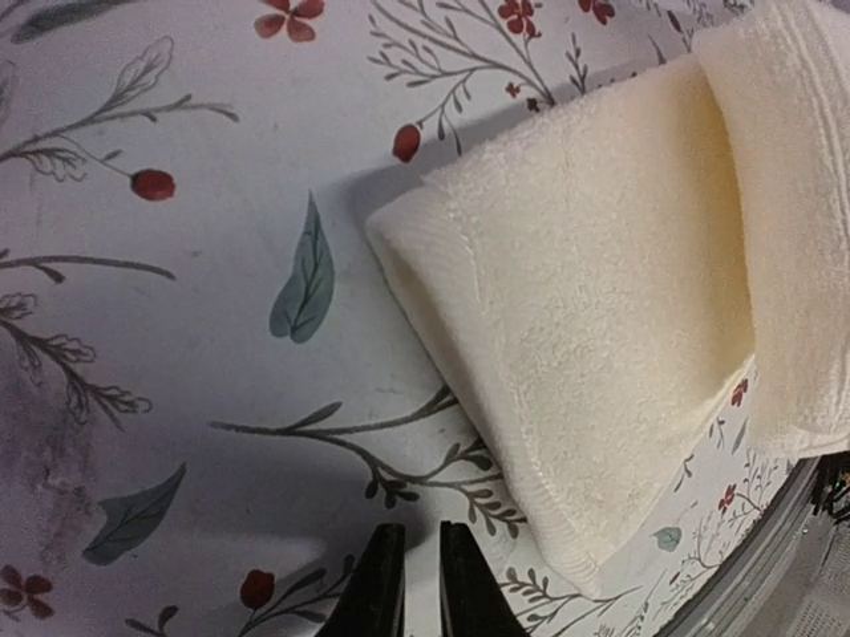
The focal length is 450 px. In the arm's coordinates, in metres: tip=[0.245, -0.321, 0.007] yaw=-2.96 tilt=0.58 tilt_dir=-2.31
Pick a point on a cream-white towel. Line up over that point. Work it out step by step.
Cream-white towel: at (571, 279)
Spot straight below the gripper: (413, 532)
Error right in the image ≈ 0.036 m
Error up in the image ≈ 0.058 m
Image right, in the arm's axes = (cos(yaw), sin(yaw)) = (cos(-2.96), sin(-2.96)) = (-0.984, -0.181)
Image up, in the arm's axes = (-sin(yaw), cos(yaw)) = (0.181, -0.984)
Move = error right × image right + error up × image up = 0.036 × (-0.984, -0.181) + 0.058 × (0.181, -0.984) = (-0.025, -0.064) m
New position = tip + move = (0.245, -0.321) + (-0.025, -0.064) = (0.220, -0.385) m
Length of the move = √((-0.025)² + (-0.064)²) = 0.069 m
Lined up before moving (within 0.02 m)? 0.069 ≥ 0.02, so no
